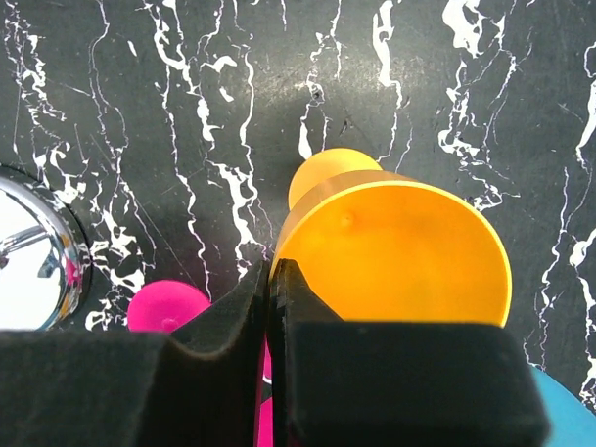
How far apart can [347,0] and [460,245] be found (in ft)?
0.592

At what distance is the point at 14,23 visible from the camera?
25.1 centimetres

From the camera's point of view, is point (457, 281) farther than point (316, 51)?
No

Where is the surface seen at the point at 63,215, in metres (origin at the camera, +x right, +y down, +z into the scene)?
(-0.175, -0.006, 0.282)

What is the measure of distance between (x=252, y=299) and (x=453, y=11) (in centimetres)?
24.3

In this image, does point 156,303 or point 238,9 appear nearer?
point 238,9

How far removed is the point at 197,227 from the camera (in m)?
0.291

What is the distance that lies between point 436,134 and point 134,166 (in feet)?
0.713

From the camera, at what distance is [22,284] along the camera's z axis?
28.4 centimetres

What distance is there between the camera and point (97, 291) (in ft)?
1.008

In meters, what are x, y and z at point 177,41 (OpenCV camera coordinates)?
(-0.080, -0.121, 0.253)

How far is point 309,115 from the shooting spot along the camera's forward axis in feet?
0.874

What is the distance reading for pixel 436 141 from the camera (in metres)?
0.270

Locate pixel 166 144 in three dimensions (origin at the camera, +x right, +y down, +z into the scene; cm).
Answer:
(-9.4, -5.7, 27.3)

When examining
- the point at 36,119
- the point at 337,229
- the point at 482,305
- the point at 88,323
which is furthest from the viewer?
the point at 88,323

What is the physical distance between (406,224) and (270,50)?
15.7cm

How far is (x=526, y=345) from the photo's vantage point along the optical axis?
12.49 inches

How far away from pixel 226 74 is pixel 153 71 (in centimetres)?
5.0

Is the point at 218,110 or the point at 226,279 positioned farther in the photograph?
the point at 226,279

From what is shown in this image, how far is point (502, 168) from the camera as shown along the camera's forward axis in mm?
275

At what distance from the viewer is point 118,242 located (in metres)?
0.295

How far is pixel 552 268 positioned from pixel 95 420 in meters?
0.343

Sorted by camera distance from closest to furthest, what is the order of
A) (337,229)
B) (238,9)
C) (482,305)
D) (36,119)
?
1. (482,305)
2. (337,229)
3. (238,9)
4. (36,119)
